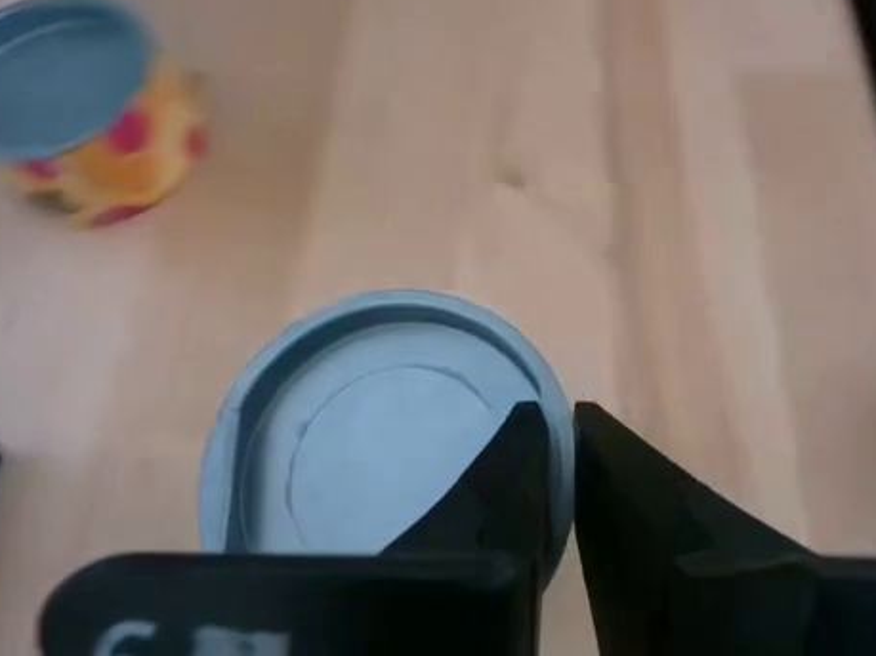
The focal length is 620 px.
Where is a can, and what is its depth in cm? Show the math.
Position in the image: (60, 100)
Opposite edges: (3, 175), (148, 29)
Span in the image = sqrt((148 - 3)**2 + (175 - 29)**2) = 206 px
True span ~ 5.9 cm
Depth = focal length * true span / span in the image = 620 * 5.9 / 206 = 17.8 cm
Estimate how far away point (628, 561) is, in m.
0.070
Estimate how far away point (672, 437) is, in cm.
16.5
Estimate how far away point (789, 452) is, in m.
0.163
